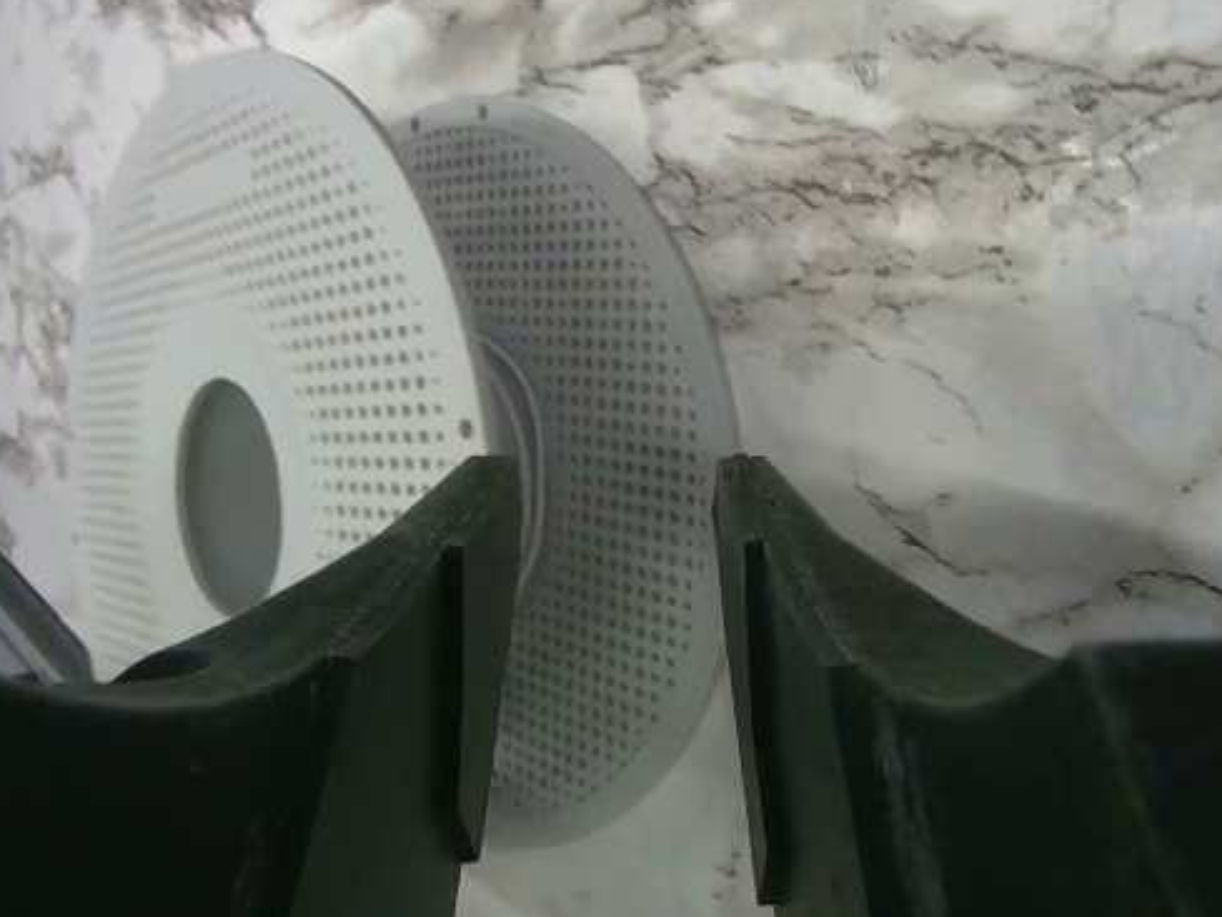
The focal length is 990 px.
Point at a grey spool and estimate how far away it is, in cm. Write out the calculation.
Pixel: (577, 276)
Edge pixels: (539, 115), (638, 797)
Size in the image = sqrt((638 - 539)^2 + (797 - 115)^2) = 689 px
Real size: about 16.5 cm
Depth = focal length * real size / size in the image = 990 * 16.5 / 689 = 23.7 cm
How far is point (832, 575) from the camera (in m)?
0.095
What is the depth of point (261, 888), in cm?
6.2
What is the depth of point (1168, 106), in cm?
15.0
